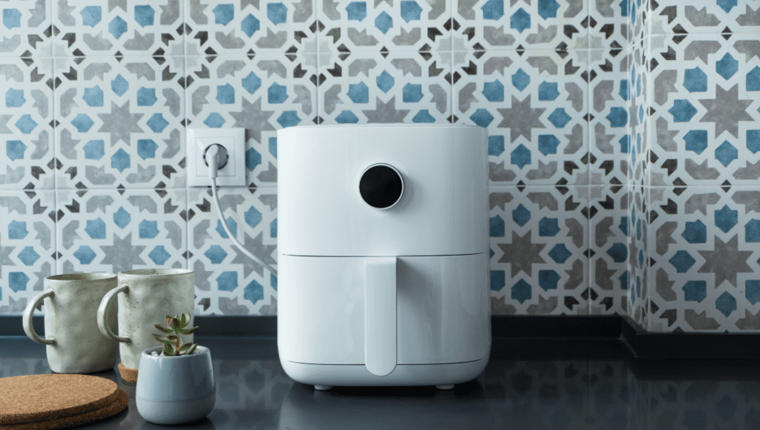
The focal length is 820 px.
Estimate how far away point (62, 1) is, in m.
1.174
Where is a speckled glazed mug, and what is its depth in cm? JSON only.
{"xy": [146, 308], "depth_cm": 95.9}
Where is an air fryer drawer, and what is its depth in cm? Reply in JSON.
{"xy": [420, 308], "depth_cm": 89.0}
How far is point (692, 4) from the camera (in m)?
1.042
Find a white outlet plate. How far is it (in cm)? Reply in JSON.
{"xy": [232, 152], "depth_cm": 116.2}
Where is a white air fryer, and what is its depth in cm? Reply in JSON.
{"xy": [382, 254], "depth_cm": 89.2}
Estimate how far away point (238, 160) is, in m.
1.161
